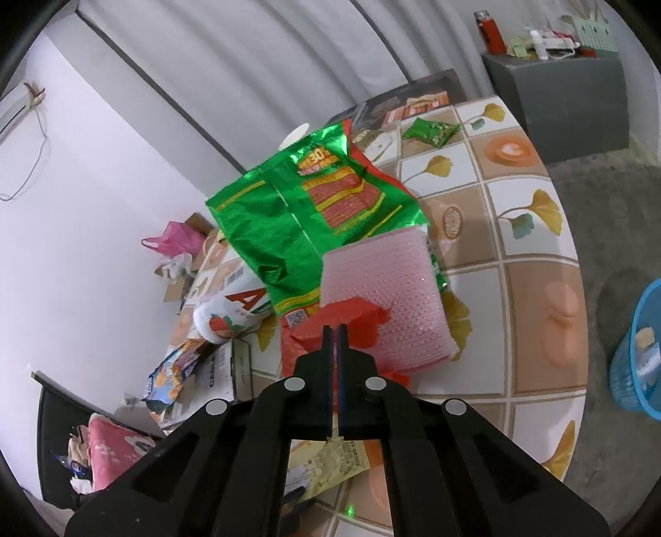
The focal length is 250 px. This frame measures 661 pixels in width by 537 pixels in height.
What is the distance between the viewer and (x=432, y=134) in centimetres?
28.7

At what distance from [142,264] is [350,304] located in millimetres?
1638

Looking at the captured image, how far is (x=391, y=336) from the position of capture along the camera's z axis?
0.464ft

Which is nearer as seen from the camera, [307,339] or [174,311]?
[307,339]

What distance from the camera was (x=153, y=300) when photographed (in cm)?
128.8

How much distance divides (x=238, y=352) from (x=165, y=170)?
48.65 inches

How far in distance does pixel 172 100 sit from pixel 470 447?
63.99 inches

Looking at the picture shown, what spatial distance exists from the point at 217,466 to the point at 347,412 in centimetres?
4.2

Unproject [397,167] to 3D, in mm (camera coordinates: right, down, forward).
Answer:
(80, -141, 316)

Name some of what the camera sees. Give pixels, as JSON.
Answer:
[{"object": "red wrapper", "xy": [346, 317]}]

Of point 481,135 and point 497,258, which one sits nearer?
point 497,258

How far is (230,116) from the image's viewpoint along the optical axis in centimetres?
103.1

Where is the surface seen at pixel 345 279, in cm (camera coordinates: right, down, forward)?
(0.5, 0.4, 18.3)

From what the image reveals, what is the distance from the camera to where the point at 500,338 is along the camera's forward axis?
13.6cm

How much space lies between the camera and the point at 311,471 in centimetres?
14.8

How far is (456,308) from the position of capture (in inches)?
6.64

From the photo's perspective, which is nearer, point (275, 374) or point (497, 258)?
point (497, 258)

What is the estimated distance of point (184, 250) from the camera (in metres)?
1.235
